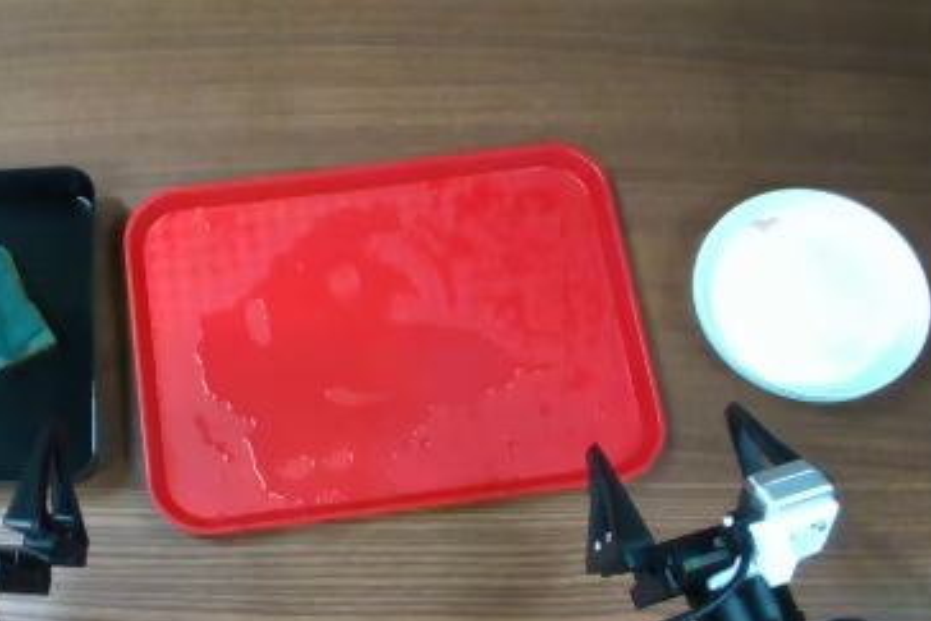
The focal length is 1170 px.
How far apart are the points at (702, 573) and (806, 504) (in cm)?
9.6
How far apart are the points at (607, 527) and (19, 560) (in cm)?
35.8
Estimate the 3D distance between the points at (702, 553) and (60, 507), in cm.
37.5
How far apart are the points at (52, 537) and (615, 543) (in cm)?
32.4
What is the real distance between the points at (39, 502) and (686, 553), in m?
0.37
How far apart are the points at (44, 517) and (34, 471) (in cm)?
2.9
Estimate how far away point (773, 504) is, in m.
0.73
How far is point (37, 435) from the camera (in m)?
0.68
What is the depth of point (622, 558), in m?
0.67
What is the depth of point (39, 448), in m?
0.67
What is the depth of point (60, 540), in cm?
66.2
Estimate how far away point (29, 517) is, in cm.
63.9
